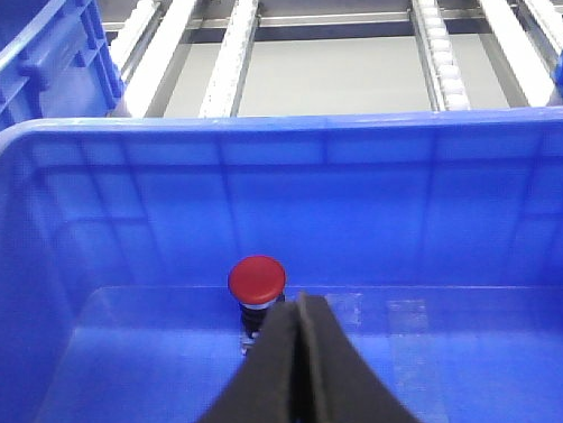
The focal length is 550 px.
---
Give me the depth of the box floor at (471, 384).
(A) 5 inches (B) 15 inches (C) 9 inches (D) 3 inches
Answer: (B)
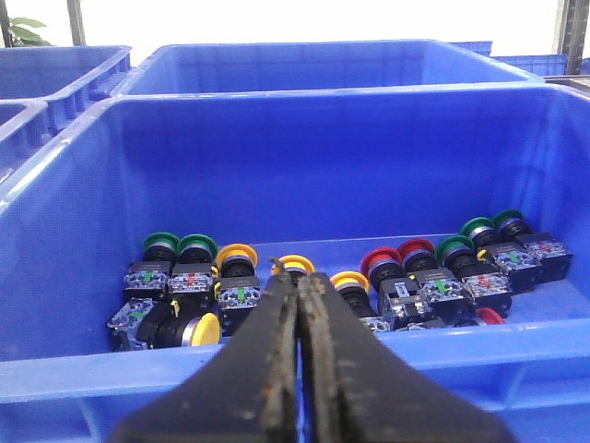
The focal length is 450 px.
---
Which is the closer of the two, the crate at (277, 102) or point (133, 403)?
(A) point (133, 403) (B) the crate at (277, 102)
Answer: (A)
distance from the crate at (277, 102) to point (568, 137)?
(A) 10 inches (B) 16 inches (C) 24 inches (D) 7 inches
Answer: (A)
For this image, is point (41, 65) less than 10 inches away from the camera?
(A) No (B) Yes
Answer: (A)
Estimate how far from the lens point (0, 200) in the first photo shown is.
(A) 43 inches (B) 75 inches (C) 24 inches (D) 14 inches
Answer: (D)
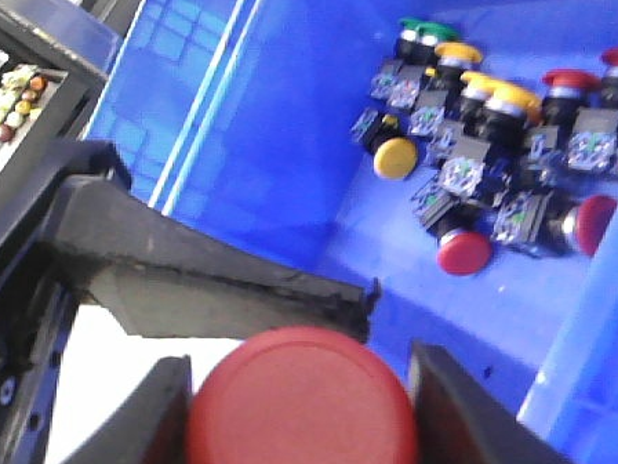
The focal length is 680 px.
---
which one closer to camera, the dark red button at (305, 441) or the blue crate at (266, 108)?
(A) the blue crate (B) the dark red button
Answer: (B)
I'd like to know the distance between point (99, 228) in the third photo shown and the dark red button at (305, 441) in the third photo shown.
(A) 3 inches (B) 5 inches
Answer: (A)
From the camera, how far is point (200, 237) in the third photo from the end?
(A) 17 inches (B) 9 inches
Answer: (A)
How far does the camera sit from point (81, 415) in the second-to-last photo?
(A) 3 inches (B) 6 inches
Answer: (B)
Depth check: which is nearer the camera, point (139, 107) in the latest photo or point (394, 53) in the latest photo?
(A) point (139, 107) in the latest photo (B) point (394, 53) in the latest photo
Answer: (B)
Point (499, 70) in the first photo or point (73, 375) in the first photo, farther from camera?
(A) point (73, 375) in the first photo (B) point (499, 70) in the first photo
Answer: (B)
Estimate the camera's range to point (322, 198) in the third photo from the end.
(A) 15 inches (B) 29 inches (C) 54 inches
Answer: (A)
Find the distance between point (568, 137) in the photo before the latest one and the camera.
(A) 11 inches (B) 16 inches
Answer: (B)
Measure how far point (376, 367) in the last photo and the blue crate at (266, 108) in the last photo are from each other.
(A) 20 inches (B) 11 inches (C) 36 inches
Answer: (A)
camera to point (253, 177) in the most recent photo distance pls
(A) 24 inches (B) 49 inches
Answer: (A)
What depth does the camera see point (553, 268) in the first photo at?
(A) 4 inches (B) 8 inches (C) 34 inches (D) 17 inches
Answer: (D)
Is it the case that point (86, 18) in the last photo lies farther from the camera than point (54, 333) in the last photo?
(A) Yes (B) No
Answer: (A)
